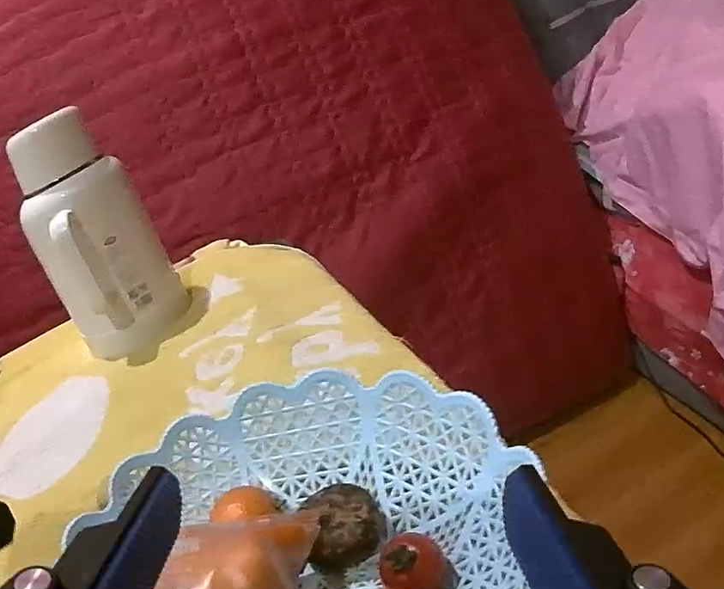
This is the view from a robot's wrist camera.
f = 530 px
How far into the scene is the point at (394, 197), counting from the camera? 103.6 centimeters or so.
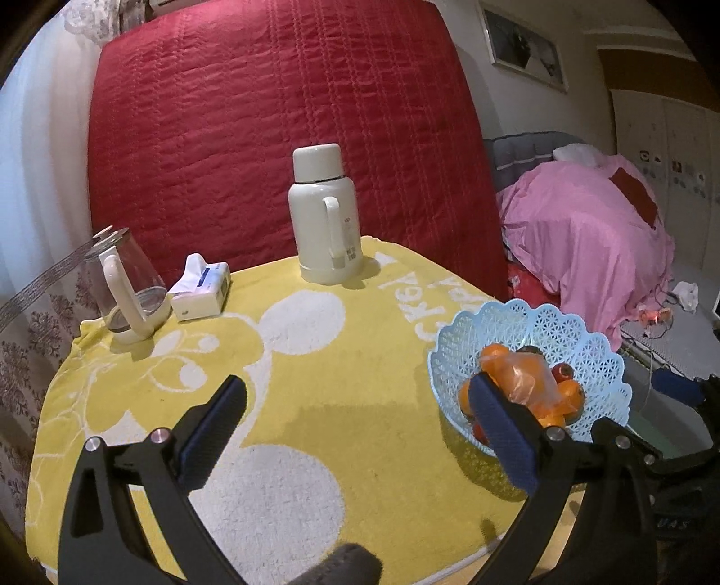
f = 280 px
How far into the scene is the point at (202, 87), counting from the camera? 70.3 centimeters or so.
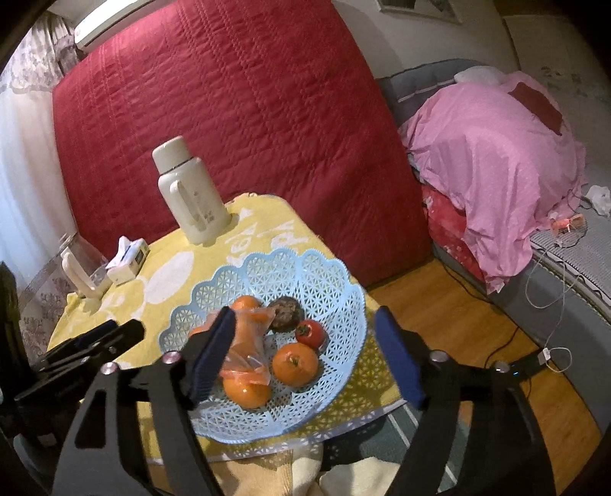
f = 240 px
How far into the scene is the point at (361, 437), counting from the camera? 13.8 centimeters or so.
